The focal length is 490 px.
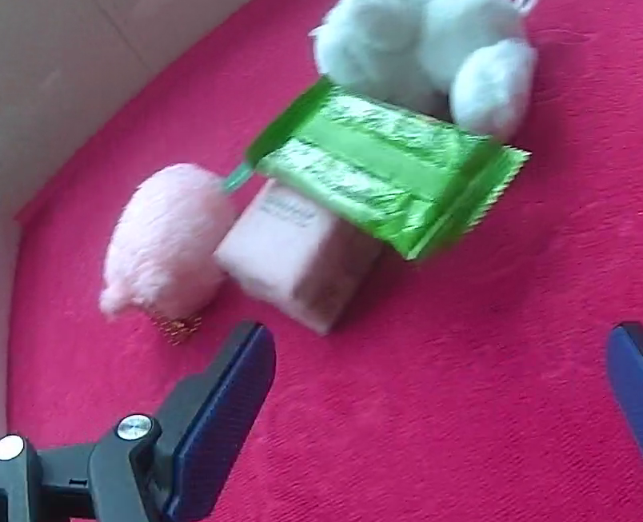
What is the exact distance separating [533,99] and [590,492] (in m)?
0.149

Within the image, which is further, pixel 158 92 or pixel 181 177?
pixel 158 92

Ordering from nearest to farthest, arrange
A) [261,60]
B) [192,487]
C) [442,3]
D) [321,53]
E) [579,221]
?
[192,487], [579,221], [442,3], [321,53], [261,60]

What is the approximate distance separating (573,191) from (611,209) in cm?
1.6

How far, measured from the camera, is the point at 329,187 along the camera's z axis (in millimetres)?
155

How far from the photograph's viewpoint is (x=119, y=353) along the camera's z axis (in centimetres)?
24.0

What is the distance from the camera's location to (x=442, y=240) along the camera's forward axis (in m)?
0.132

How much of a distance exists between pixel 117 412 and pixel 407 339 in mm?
152

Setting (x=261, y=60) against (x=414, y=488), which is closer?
(x=414, y=488)

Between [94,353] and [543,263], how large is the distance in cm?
23.2

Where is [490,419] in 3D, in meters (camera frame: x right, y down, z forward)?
(0.045, 0.046, 0.129)

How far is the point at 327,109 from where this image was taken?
0.175 meters

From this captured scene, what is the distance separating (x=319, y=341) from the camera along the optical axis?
0.176 meters

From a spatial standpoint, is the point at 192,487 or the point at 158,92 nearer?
the point at 192,487

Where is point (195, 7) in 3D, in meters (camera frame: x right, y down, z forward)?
(-0.132, -0.233, 0.418)

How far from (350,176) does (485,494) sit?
102 millimetres

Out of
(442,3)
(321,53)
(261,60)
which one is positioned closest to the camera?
(442,3)

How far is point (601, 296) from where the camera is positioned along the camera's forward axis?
12.6 cm

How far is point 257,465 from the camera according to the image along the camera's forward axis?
163 millimetres

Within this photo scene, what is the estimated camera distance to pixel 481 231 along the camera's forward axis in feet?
0.531

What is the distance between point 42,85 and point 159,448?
46.0 centimetres

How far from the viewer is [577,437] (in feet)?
0.368

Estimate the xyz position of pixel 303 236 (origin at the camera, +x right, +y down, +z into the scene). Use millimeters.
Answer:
(-6, -8, 165)
